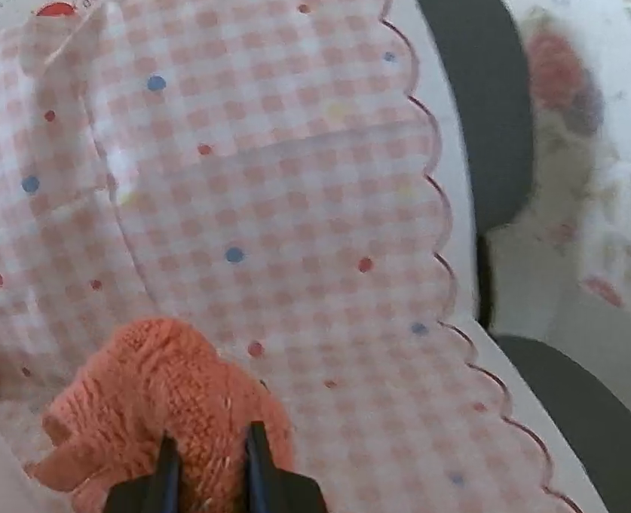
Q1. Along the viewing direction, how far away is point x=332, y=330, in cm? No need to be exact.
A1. 43 centimetres

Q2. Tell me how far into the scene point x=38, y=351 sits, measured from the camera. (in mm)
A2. 382 millimetres

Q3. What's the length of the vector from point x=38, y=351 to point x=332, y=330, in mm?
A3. 285 millimetres

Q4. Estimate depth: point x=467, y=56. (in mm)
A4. 377 millimetres

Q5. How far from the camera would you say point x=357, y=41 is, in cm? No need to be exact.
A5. 37 centimetres

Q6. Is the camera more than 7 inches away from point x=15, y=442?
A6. Yes

